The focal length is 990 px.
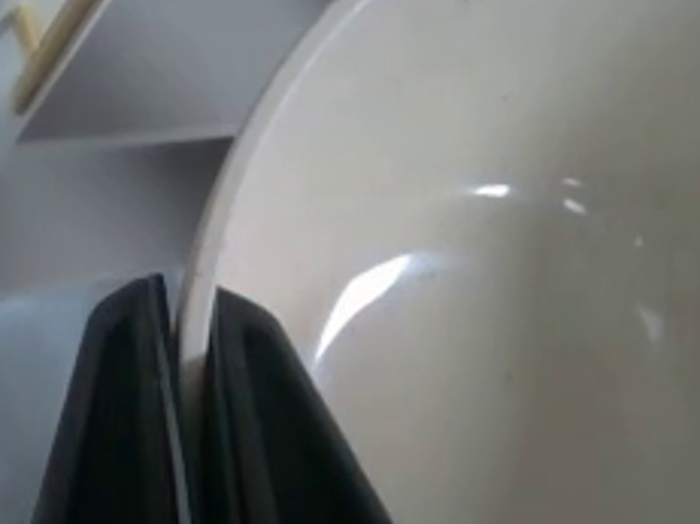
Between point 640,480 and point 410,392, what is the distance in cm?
4.2

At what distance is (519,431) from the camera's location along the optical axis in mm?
175

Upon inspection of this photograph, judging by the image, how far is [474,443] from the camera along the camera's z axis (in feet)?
0.562

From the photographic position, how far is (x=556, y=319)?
7.09 inches

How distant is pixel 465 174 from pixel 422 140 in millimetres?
13

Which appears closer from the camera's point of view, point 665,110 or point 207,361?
point 207,361

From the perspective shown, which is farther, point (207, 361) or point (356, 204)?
point (356, 204)

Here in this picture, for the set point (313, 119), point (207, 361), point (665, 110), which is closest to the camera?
point (207, 361)

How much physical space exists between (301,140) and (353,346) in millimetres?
41

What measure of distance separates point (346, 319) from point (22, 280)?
0.720 meters

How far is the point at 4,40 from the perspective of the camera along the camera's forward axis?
1.258 ft

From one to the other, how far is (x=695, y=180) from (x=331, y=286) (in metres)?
0.062

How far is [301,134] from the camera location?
0.447 ft

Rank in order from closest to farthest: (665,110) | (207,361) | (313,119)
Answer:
1. (207,361)
2. (313,119)
3. (665,110)

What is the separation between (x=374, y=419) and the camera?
16.4cm

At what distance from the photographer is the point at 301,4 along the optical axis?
2.422ft

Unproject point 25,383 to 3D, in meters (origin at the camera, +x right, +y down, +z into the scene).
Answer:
(-0.312, 0.115, 0.916)

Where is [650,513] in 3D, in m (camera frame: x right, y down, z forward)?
(0.048, 0.042, 0.177)

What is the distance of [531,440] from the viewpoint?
0.175 m

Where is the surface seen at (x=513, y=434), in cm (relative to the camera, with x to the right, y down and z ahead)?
(2.6, 2.9, 17.4)

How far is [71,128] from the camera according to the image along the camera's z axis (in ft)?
1.928
